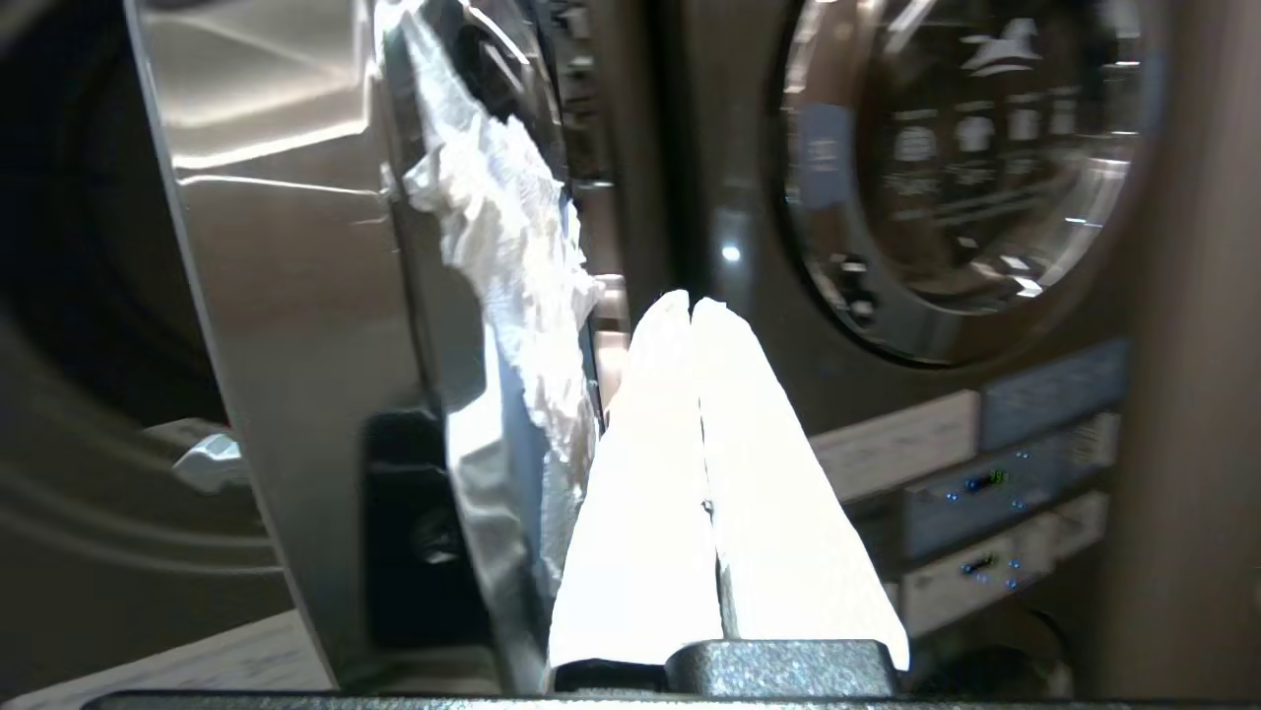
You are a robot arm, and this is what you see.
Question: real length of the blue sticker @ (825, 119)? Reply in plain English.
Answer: The longest side of the blue sticker @ (825, 119) is approximately 9.5 centimeters.

